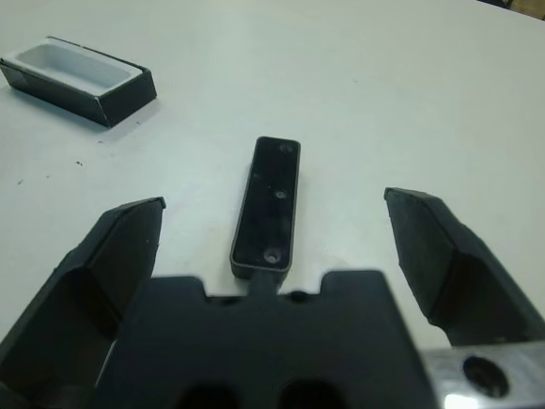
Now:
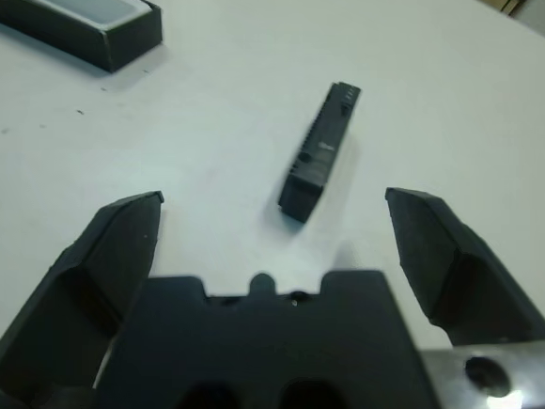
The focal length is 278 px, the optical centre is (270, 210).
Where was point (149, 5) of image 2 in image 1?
[141, 69]
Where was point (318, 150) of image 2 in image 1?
moved
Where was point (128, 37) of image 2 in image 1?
[120, 98]
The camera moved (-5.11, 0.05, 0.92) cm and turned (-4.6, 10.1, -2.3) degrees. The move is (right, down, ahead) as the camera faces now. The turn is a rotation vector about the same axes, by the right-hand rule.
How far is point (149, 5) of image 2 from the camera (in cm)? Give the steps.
Match in image 1: (141, 69)
Lens distortion: small
Corrected for the turn = (141, 69) rotated by (4.6, -10.1, 2.3) degrees = (74, 15)
Shift in x = 74 - 149 = -75 px
Pixels from centre = 74 - 270 = -196 px
Depth = (focal length * move right - pixels from centre * move ahead) / shift = (278 * (-5.11) - (-196) * 0.92) / (-75) = (-1420.58 - (-180.32)) / (-75) = -1240.26 / (-75) = 16.5 cm
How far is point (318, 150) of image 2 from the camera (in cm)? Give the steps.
Match in image 1: it moved, so can't triangulate
Depth ≈ 12.3 cm
